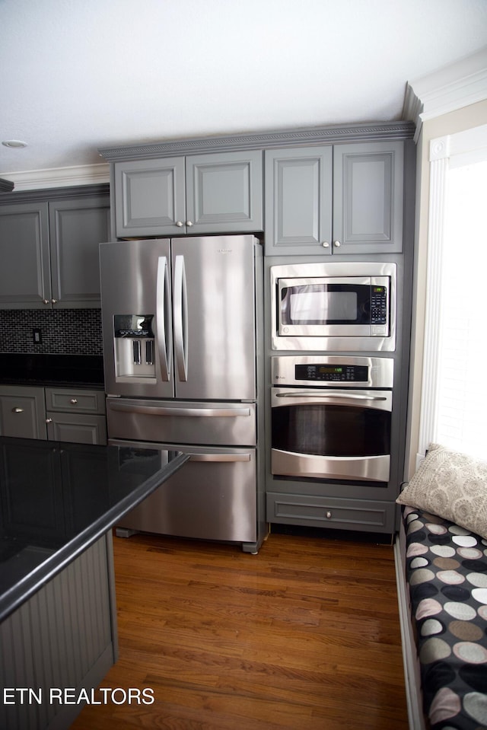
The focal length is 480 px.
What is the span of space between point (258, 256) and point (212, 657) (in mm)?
1964

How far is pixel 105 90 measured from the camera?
7.34ft

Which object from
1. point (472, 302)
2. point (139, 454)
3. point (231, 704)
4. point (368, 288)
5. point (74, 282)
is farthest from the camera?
point (74, 282)

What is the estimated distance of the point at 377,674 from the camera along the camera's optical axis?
6.19 ft

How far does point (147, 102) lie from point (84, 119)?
42cm

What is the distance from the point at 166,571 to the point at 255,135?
8.07 feet

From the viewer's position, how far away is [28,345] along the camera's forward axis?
154 inches

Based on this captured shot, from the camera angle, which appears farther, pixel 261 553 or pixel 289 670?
pixel 261 553

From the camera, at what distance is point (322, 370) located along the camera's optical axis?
276 centimetres

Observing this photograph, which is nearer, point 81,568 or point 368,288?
point 81,568

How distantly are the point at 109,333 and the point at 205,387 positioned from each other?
0.66 meters

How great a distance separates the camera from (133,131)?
2.72m

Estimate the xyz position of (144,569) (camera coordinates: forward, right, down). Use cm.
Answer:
(266, -54, 113)

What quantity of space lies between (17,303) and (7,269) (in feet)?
0.84

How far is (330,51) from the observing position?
193cm

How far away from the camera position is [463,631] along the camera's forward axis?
134 centimetres

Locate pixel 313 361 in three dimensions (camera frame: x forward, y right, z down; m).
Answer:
(2.76, 0.40, -0.02)

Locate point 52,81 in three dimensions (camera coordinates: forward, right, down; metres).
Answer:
(2.15, -0.85, -1.26)

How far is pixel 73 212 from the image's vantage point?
10.9 ft

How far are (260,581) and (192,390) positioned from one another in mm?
1082

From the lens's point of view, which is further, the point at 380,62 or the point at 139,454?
the point at 380,62

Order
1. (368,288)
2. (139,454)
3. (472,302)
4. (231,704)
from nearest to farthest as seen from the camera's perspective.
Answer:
(139,454)
(231,704)
(472,302)
(368,288)

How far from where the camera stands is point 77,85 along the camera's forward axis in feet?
7.16
